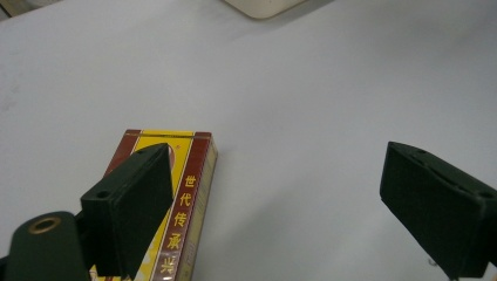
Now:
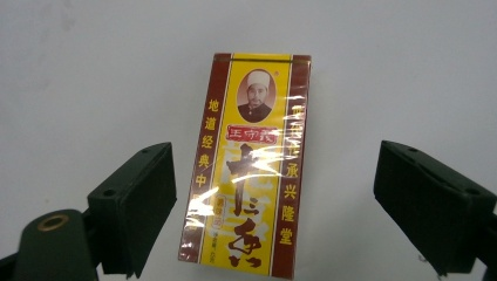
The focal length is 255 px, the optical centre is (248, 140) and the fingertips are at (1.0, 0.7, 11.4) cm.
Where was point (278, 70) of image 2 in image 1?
[179, 144]
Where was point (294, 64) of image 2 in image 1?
[195, 140]
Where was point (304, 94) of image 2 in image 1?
[200, 165]
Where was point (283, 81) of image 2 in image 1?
[182, 153]
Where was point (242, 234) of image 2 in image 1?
out of view
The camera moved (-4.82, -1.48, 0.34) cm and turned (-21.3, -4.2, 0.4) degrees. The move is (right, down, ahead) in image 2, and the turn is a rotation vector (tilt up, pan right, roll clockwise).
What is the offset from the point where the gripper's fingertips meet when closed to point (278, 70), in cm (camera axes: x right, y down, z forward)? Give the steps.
Match in image 1: (179, 144)
Lens distortion: small
Corrected for the turn = (179, 144) rotated by (21.3, 4.2, -0.4) degrees = (195, 46)
Parallax in x = 195 - 278 = -83 px
Pixels from centre = 195 - 248 = -53 px
Depth = (focal length · move right - pixels from centre · move ahead) / parallax = (255 · (-4.82) - (-53) · 0.34) / (-83) = (-1229.1 - (-18.02)) / (-83) = -1211.08 / (-83) = 14.6 cm
Right of the camera = (x - centre x) · depth / focal length = (278 - 248) · 14.6 / 255 = 1.7 cm
Down from the camera = (y - centre y) · depth / focal length = (70 - 140) · 14.6 / 255 = -4.0 cm
From the fingertips = (right, down, depth) - fingertips = (1.7, -4.0, 14.6) - (1.0, 0.7, 11.4) = (0.7, -4.7, 3.2) cm
Between the fingers? no
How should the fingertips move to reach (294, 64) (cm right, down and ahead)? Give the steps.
Match in image 1: (195, 140)
Lens distortion: small
Corrected for the turn = (195, 140) rotated by (21.3, 4.2, -0.4) degrees = (211, 42)
Parallax in x = 211 - 294 = -83 px
Pixels from centre = 211 - 248 = -37 px
Depth = (focal length · move right - pixels from centre · move ahead) / parallax = (255 · (-4.82) - (-37) · 0.34) / (-83) = (-1229.1 - (-12.58)) / (-83) = -1216.52 / (-83) = 14.7 cm
Right of the camera = (x - centre x) · depth / focal length = (294 - 248) · 14.7 / 255 = 2.7 cm
Down from the camera = (y - centre y) · depth / focal length = (64 - 140) · 14.7 / 255 = -4.4 cm
From the fingertips = (right, down, depth) - fingertips = (2.7, -4.4, 14.7) - (1.0, 0.7, 11.4) = (1.7, -5.1, 3.3) cm
Between the fingers? no
